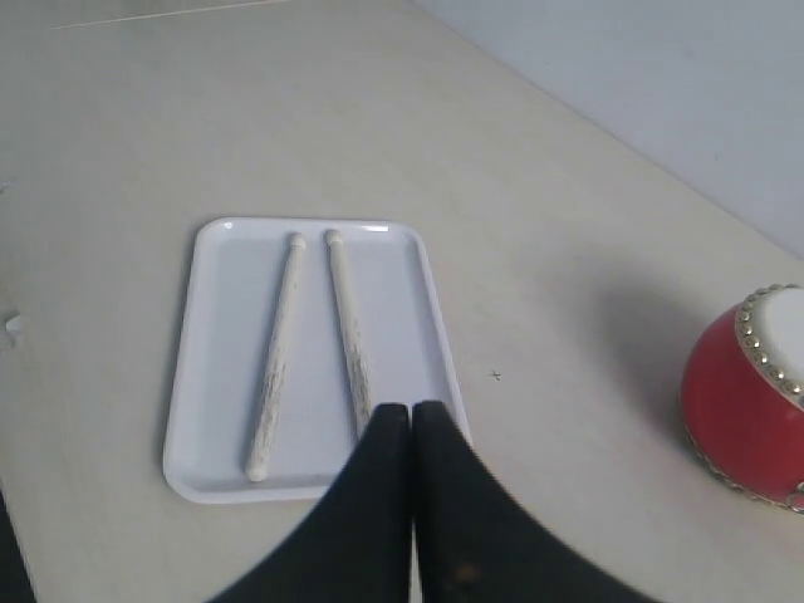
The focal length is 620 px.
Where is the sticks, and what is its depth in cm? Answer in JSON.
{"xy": [277, 354], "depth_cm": 45.0}
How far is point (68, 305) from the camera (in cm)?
45.9
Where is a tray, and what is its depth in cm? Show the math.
Position in the image: (217, 364)
Endpoints: (177, 360), (451, 360)
Apparent size = 451 - 177 = 274 px
Physical size ≈ 19.6 cm
Depth = focal length × physical size / apparent size = 620 × 19.6 / 274 = 44.4 cm
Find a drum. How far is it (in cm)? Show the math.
Position in the image: (753, 402)
Endpoints: (741, 302), (741, 490)
Apparent size = 490 - 302 = 188 px
Physical size ≈ 12.4 cm
Depth = focal length × physical size / apparent size = 620 × 12.4 / 188 = 40.9 cm
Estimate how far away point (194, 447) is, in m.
0.39
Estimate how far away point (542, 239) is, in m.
0.60
